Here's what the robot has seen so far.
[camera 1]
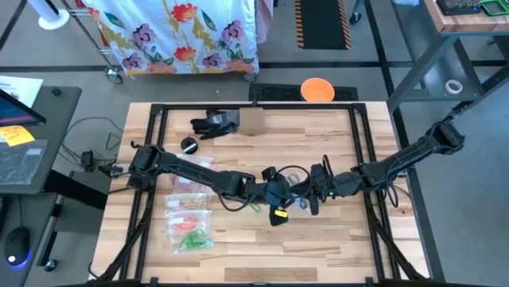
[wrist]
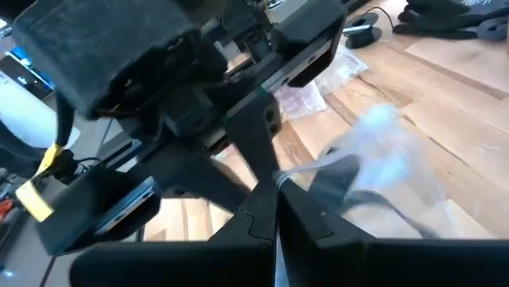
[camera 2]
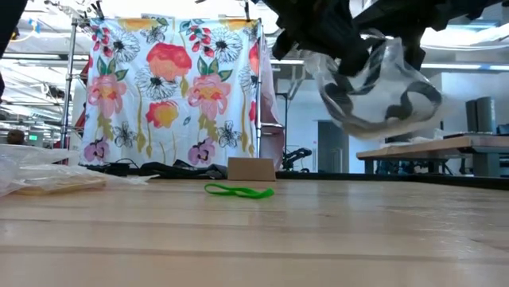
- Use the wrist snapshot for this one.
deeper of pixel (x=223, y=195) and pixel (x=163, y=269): pixel (x=223, y=195)
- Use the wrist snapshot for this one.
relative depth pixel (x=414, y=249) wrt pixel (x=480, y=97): -264 millimeters
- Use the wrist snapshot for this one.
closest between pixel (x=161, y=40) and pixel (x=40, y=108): pixel (x=161, y=40)
